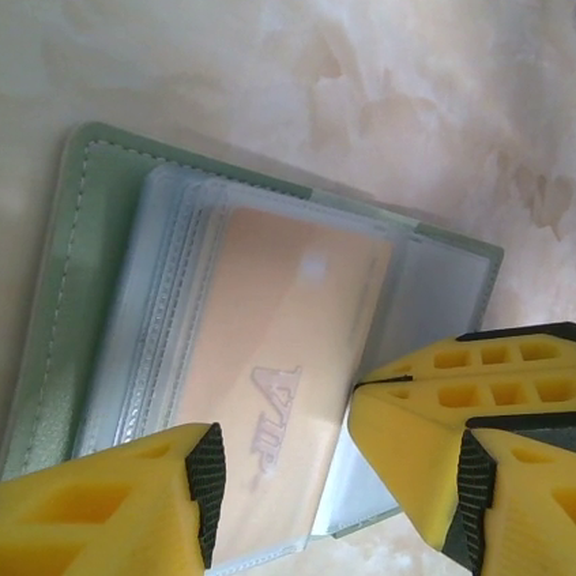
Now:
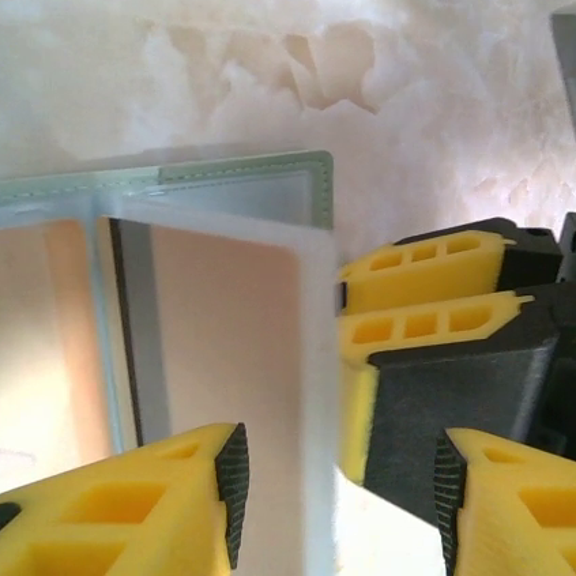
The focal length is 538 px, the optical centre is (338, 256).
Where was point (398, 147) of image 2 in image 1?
[562, 270]
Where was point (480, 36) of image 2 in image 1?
out of view
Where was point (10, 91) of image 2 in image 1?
[435, 162]
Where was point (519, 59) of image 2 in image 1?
out of view
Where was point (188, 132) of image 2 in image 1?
[484, 216]
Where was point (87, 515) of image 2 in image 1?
on the gripper
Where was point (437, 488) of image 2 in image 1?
on the gripper
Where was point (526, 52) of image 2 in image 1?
out of view
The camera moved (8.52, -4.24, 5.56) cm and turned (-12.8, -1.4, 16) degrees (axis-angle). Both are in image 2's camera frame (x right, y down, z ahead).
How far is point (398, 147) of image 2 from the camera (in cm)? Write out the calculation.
Match in image 1: (562, 270)
Lens distortion: small
With the camera's turn undone = (562, 270) rotated by (12.8, 1.4, -16) degrees = (563, 82)
Parallax in x = 563 − 398 = 165 px
Pixels from centre = 563 − 338 = 225 px
Depth = (focal length × move right − pixels from centre × move ahead) ÷ parallax = (538 × 8.52 − 225 × 5.56) ÷ 165 = (4583.76 − 1251) ÷ 165 = 3332.76 ÷ 165 = 20.2 cm
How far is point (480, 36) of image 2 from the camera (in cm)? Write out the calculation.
Match in image 1: out of view, so can't triangulate
Depth by eye ≈ 22.5 cm
